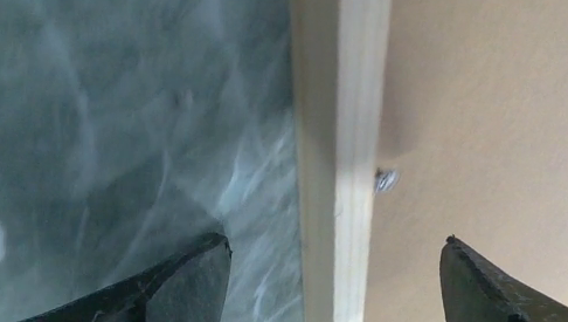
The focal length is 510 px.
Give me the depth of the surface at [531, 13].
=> Approx. 15.8 centimetres
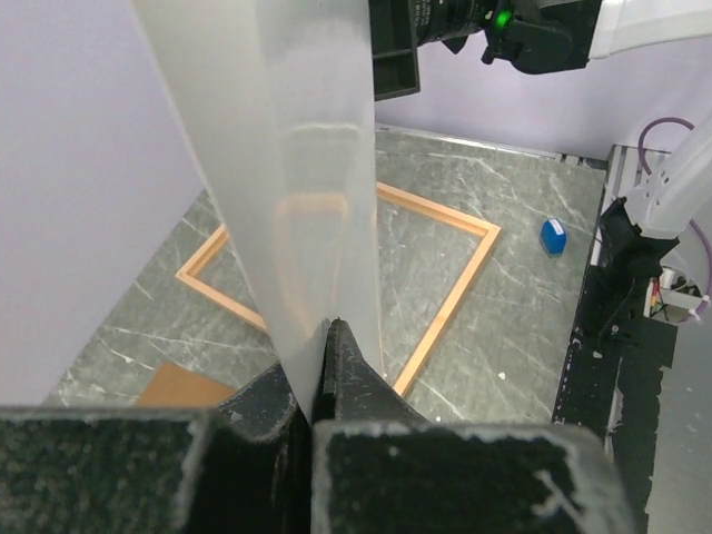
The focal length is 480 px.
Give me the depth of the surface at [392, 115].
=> Approx. 101.0 centimetres
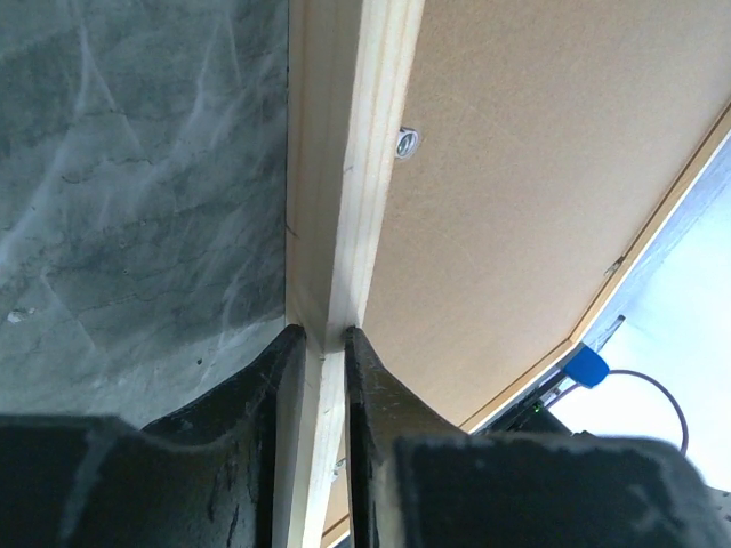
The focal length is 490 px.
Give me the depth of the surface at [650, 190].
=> Approx. 32.5 centimetres
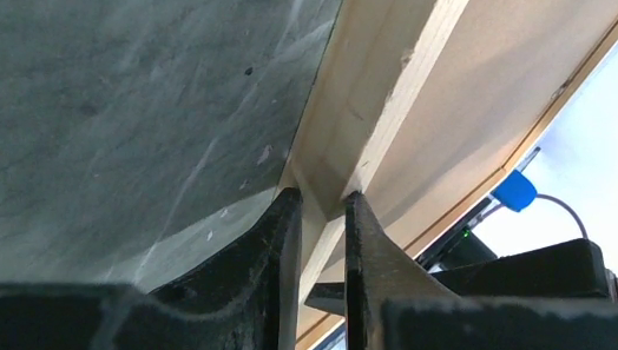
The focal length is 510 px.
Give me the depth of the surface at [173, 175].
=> Approx. 11.3 centimetres
